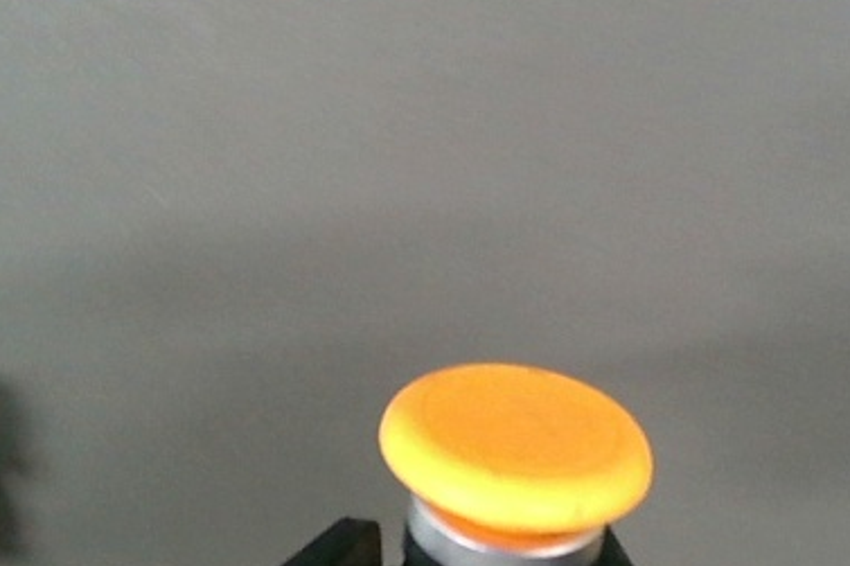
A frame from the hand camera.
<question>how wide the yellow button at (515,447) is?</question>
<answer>0.038 m</answer>
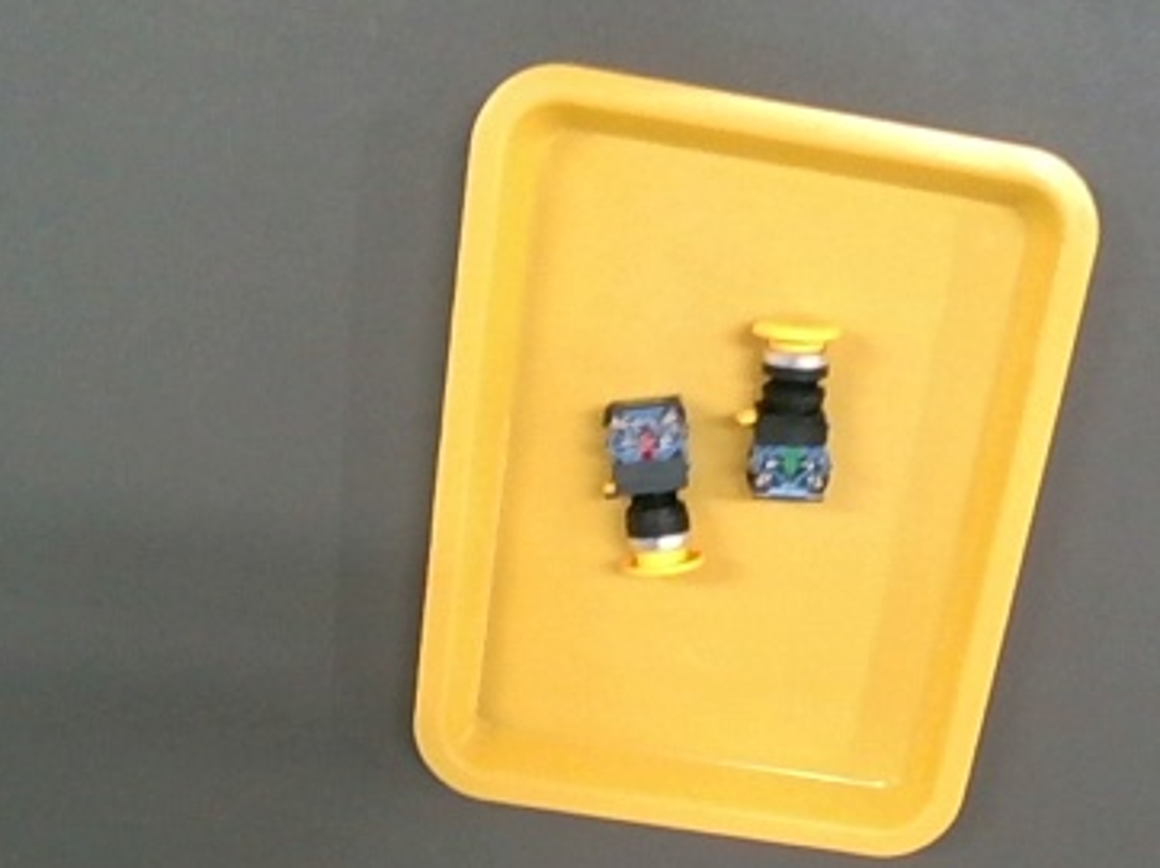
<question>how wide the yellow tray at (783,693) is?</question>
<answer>0.265 m</answer>
